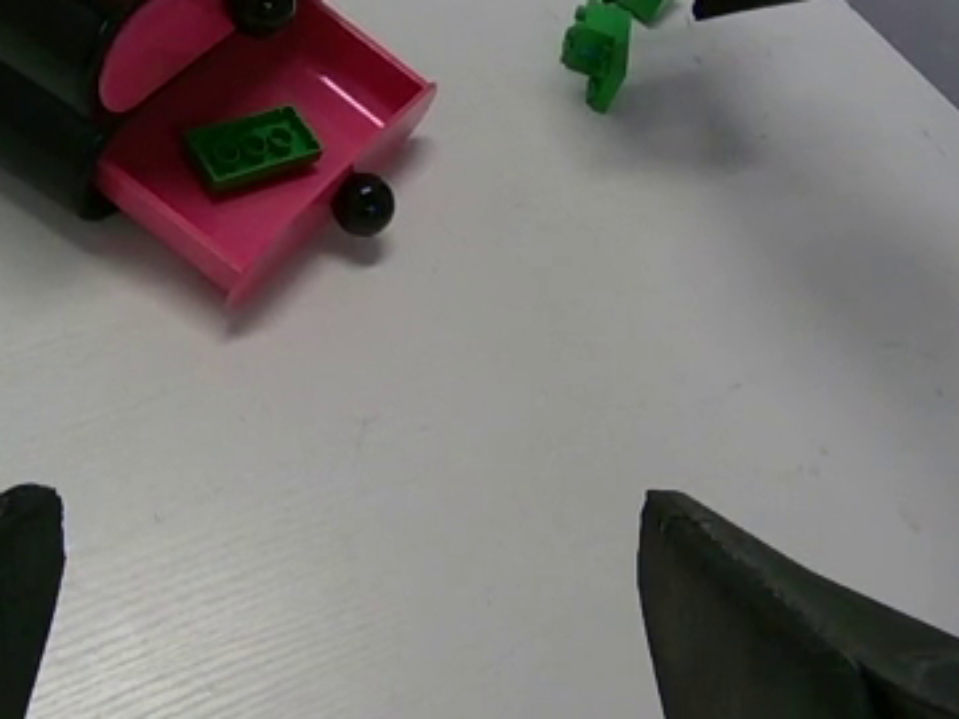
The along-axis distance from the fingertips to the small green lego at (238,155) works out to 13 inches.
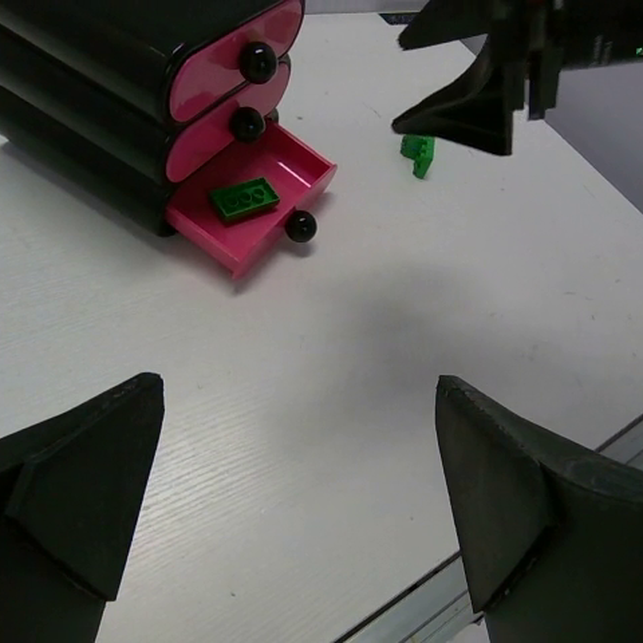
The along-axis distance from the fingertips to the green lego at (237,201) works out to 13 inches.
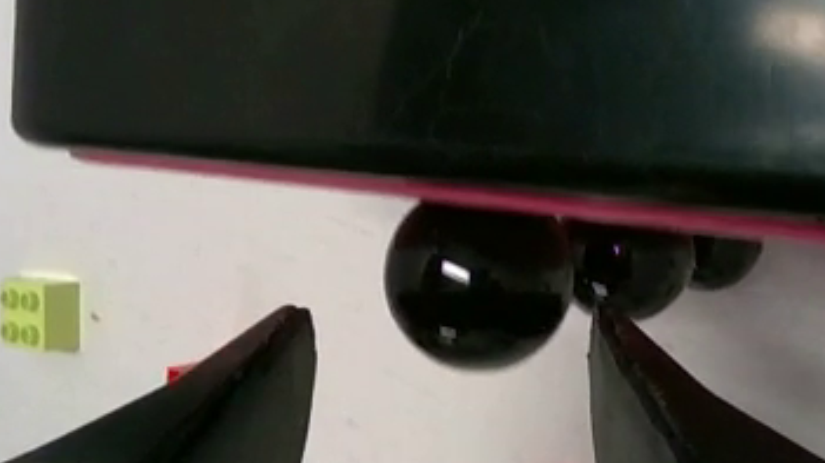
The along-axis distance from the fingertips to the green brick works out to 6 inches.
